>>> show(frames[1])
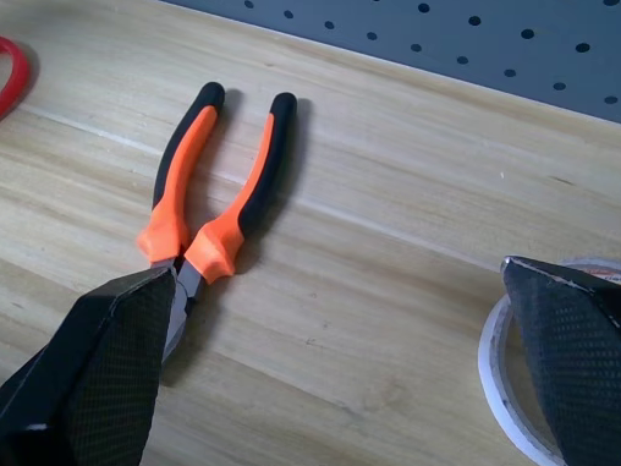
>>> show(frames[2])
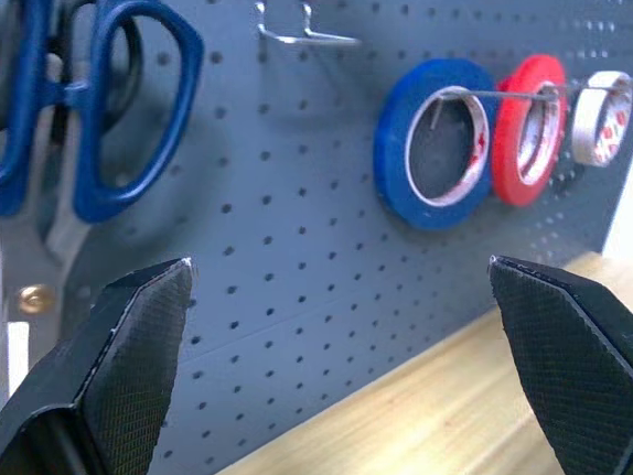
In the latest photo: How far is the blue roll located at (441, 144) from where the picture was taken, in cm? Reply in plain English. I'd estimate 30.9 cm.
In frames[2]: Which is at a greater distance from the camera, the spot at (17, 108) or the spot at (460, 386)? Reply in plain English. The spot at (460, 386) is deeper.
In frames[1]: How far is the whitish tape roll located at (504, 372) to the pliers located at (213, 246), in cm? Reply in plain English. It comes to 12.8 cm.
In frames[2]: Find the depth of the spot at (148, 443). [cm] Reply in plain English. It's about 7.5 cm away.
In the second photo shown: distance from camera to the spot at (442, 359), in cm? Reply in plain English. I'd say 39.7 cm.
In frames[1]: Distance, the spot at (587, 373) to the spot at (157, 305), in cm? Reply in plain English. Best guess: 7.4 cm.
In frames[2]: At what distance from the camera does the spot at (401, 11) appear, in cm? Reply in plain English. Somewhere near 24.6 cm.
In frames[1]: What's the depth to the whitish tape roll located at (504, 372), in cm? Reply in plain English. The depth is 18.6 cm.
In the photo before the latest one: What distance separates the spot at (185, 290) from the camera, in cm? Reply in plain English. Around 20.1 cm.
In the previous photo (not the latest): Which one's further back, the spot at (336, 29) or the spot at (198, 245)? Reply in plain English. The spot at (336, 29) is further.
